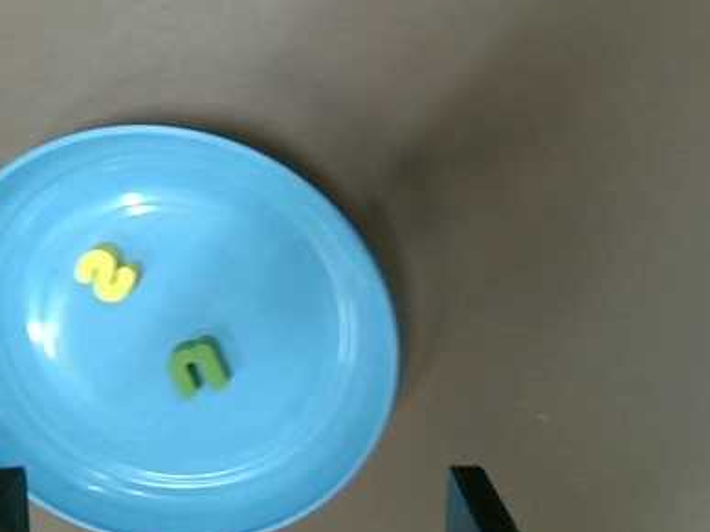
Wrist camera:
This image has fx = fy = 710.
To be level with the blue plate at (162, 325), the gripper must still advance 151 mm.
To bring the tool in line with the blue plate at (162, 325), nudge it left.
